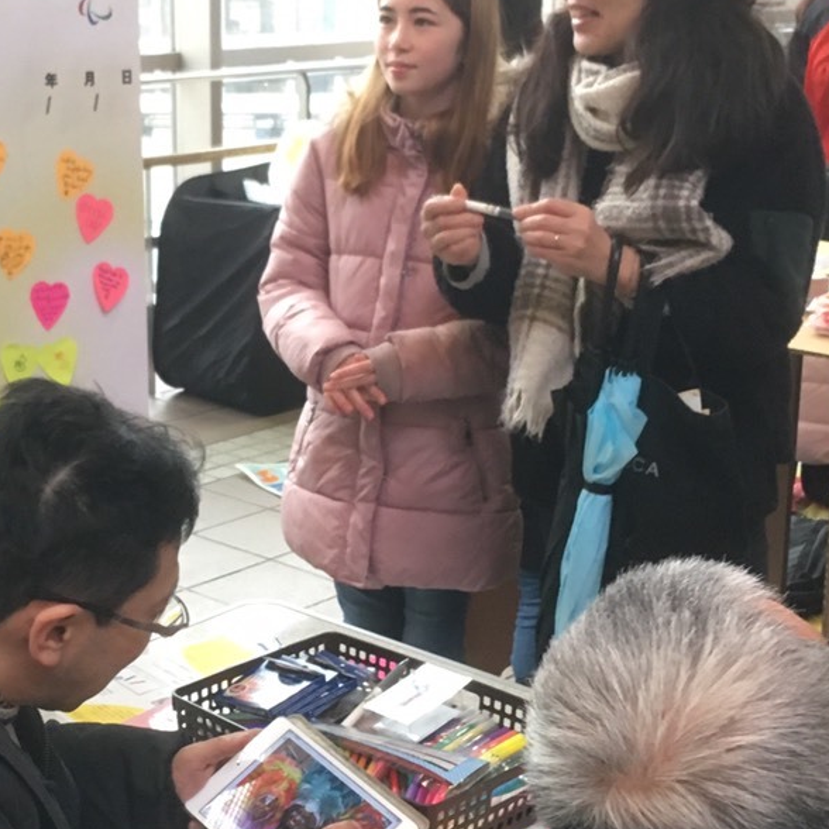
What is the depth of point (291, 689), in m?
1.662
